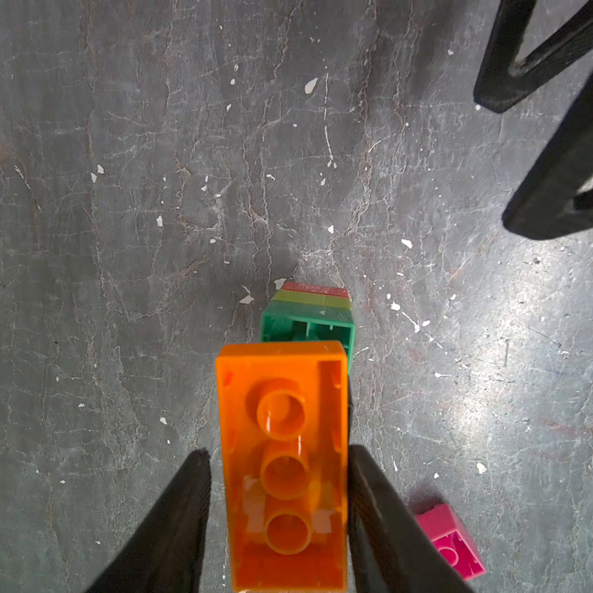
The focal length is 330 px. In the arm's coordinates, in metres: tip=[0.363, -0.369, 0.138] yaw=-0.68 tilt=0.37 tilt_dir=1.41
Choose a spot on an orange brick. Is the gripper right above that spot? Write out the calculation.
Orange brick: at (285, 463)
Spot straight below the gripper: (276, 471)
Gap right in the image ≈ 0.004 m
Gap up in the image ≈ 0.008 m
Image right, in the arm's axes = (cos(yaw), sin(yaw)) = (cos(-0.68), sin(-0.68)) = (0.778, -0.629)
Image up, in the arm's axes = (-sin(yaw), cos(yaw)) = (0.629, 0.778)
Move = gap right × image right + gap up × image up = 0.004 × (0.778, -0.629) + 0.008 × (0.629, 0.778) = (0.008, 0.004) m
New position = tip + move = (0.363, -0.369) + (0.008, 0.004) = (0.371, -0.365) m
Length of the move = √(0.008² + 0.004²) = 0.009 m
Lined up (within 0.02 m)? 0.009 < 0.02, so yes
